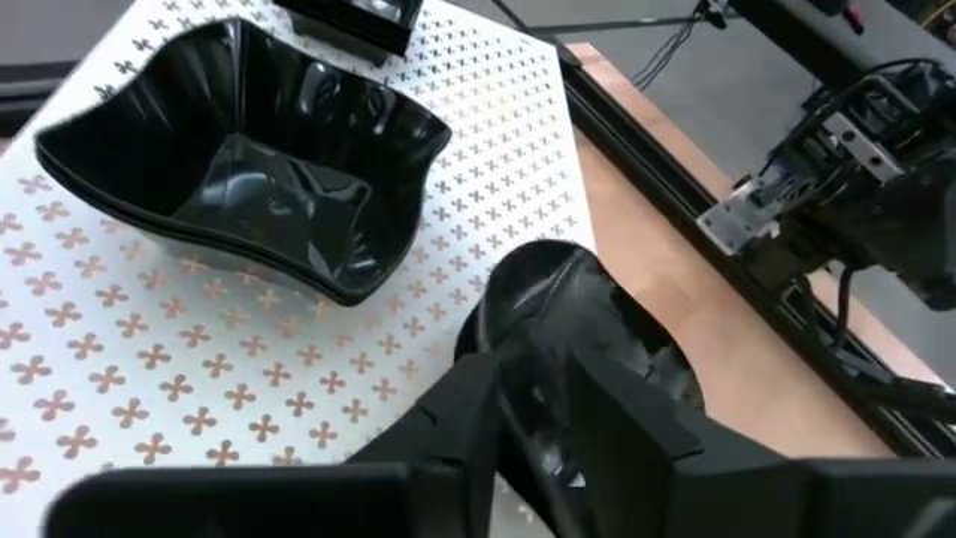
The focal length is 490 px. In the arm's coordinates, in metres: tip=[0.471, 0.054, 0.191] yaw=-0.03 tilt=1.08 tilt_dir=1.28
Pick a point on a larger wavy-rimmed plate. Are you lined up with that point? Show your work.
Larger wavy-rimmed plate: at (239, 157)
Spot straight below the gripper: (435, 440)
Gap right in the picture ≈ -0.083 m
Gap up in the picture ≈ 0.085 m
Picture right, in the arm's axes = (cos(yaw), sin(yaw)) = (cos(-0.03), sin(-0.03)) = (1.000, -0.030)
Picture up, in the arm's axes = (-sin(yaw), cos(yaw)) = (0.030, 1.000)
Move = gap right × picture right + gap up × picture up = -0.083 × (1.000, -0.030) + 0.085 × (0.030, 1.000) = (-0.080, 0.087) m
Target = tip + move = (0.471, 0.054) + (-0.080, 0.087) = (0.391, 0.141) m
Length of the move = √((-0.080)² + 0.087²) = 0.118 m
Lined up (within 0.02 m)? 0.118 ≥ 0.02, so no
